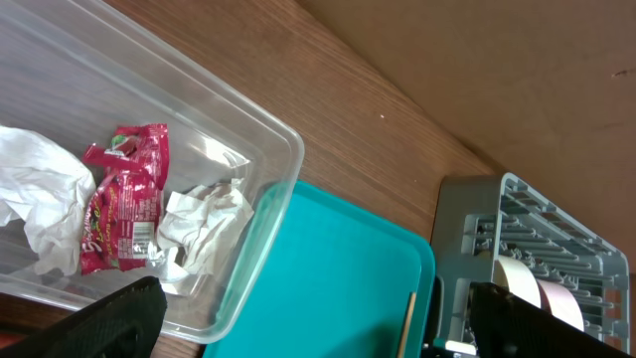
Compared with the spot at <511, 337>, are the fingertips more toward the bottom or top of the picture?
top
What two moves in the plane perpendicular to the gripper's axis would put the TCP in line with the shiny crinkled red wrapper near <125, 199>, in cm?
left: 17.0 centimetres, down: 6.8 centimetres
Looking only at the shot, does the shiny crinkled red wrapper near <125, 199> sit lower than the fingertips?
no
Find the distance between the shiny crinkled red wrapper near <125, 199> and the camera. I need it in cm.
28.3 centimetres
